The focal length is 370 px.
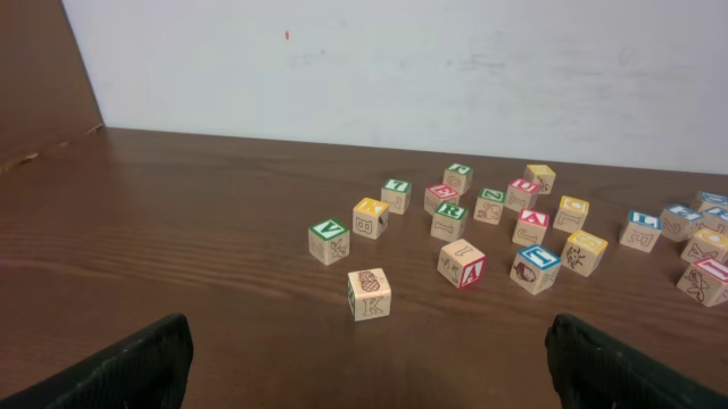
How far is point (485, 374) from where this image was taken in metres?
0.268

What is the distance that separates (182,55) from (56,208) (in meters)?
0.294

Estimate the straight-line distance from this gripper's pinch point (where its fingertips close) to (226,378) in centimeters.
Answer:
20.9

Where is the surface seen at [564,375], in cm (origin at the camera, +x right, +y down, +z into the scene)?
(4.8, 4.1, 8.8)

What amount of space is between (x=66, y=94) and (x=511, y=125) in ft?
2.323

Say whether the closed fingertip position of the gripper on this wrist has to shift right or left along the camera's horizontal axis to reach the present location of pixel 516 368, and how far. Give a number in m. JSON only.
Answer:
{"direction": "right", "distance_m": 0.113}

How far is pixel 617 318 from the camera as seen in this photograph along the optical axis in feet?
1.040

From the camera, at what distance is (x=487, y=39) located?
20.53 inches

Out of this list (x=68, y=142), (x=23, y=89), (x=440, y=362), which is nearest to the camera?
(x=440, y=362)

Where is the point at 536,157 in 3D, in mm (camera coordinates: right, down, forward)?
(277, -78, 601)

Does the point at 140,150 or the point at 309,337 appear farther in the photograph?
the point at 140,150

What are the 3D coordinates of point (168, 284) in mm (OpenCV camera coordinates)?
(-179, 72, 333)

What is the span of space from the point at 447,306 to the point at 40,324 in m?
0.332

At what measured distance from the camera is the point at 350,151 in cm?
60.2

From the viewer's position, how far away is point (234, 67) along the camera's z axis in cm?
58.2

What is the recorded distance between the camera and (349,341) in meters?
0.289

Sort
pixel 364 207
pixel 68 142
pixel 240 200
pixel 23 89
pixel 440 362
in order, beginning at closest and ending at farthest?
pixel 440 362, pixel 364 207, pixel 240 200, pixel 23 89, pixel 68 142

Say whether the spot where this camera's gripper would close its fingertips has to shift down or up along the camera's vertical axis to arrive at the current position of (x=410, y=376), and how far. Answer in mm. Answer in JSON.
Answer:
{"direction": "down", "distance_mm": 90}

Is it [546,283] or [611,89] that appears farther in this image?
[611,89]

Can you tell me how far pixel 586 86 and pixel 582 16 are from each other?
9.7 cm

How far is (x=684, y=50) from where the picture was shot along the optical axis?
0.502 m

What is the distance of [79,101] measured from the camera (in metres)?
0.606

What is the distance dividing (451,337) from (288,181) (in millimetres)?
311

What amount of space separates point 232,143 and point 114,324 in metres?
0.377

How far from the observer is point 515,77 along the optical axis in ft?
1.781

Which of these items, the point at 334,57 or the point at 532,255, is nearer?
the point at 532,255

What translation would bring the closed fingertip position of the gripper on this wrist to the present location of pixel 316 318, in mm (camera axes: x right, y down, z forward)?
(-40, 60, 211)
